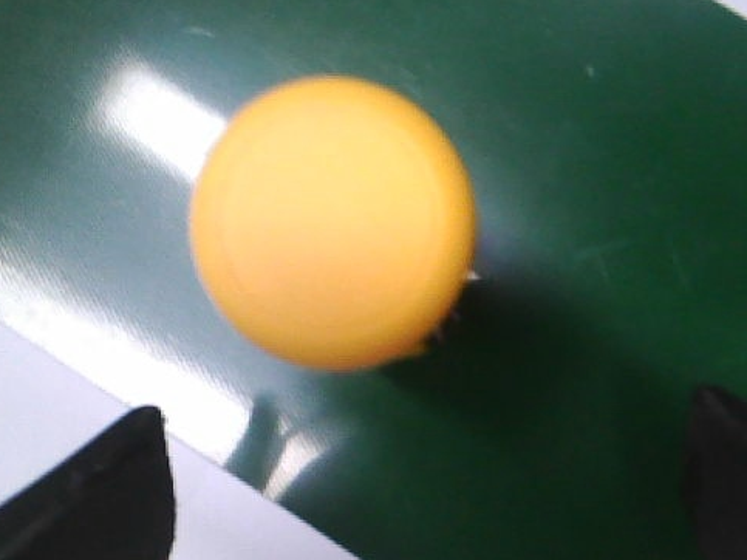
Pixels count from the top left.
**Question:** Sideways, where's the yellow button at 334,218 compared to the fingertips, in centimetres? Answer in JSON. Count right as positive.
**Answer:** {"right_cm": -1.2}

